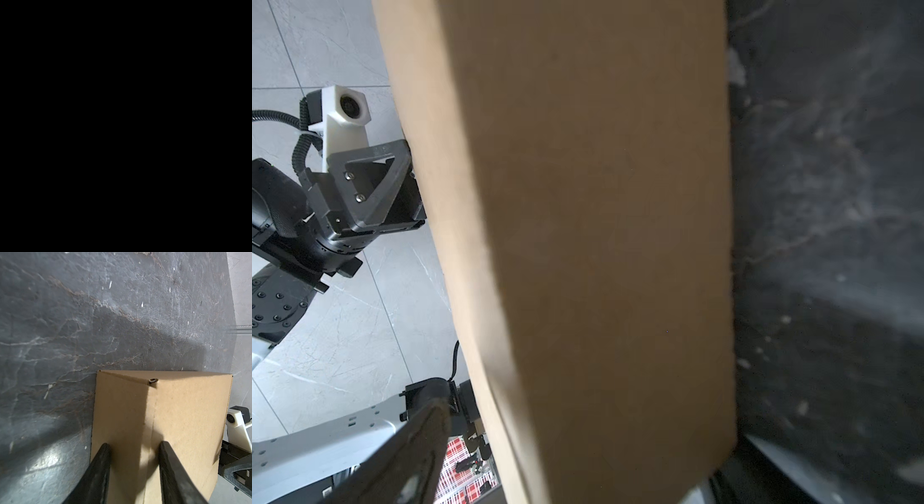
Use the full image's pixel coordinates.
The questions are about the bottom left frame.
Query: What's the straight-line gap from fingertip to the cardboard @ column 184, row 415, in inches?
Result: The fingertips are 1.8 inches from the cardboard @ column 184, row 415.
